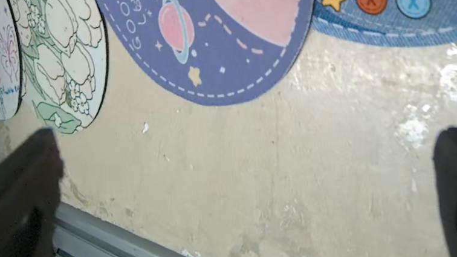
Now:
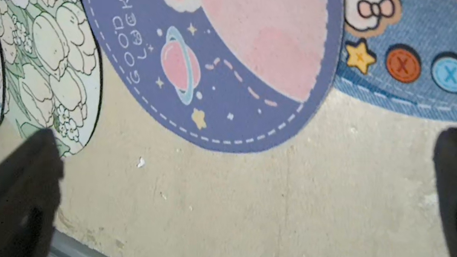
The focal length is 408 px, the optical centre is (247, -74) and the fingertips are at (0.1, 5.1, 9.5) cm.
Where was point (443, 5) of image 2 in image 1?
out of view
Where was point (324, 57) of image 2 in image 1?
out of view
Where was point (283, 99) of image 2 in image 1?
[268, 45]
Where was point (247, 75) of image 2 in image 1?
[235, 27]
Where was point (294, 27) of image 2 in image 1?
out of view
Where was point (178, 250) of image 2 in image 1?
[182, 211]
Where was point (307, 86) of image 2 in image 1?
[288, 30]
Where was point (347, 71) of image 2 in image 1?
[322, 10]
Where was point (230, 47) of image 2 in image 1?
[218, 2]
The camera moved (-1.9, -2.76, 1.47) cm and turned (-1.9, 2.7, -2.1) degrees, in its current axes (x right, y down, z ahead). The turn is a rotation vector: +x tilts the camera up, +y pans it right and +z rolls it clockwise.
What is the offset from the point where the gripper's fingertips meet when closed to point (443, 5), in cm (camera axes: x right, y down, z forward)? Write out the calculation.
Match in image 1: out of view, so can't triangulate
Estimated depth ≈ 15.3 cm
Right of the camera ≈ 7.4 cm
Down from the camera ≈ 2.7 cm
From the fingertips = (right, down, depth) - fingertips = (7.4, 2.7, 15.3) - (0.1, 5.1, 9.5) = (7.3, -2.4, 5.8) cm
Between the fingers? no
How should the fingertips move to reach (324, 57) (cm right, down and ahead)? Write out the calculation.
Match in image 1: out of view, so can't triangulate
Estimated depth ≈ 18.2 cm
Right of the camera ≈ 3.5 cm
Down from the camera ≈ 5.4 cm
From the fingertips = (right, down, depth) - fingertips = (3.5, 5.4, 18.2) - (0.1, 5.1, 9.5) = (3.4, 0.3, 8.7) cm
Between the fingers? no
